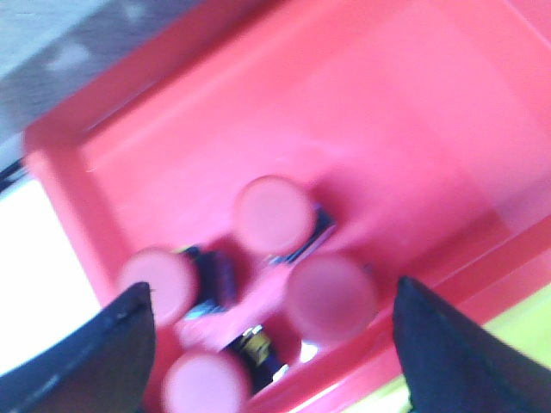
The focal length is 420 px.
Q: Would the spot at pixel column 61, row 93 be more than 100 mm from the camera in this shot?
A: yes
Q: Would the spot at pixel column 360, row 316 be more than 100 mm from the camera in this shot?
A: yes
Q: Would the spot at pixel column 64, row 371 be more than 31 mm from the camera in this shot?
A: yes
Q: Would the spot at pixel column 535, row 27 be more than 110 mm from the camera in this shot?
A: yes
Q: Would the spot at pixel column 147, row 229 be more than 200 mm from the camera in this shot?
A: yes
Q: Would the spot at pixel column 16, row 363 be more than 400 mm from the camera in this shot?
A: no
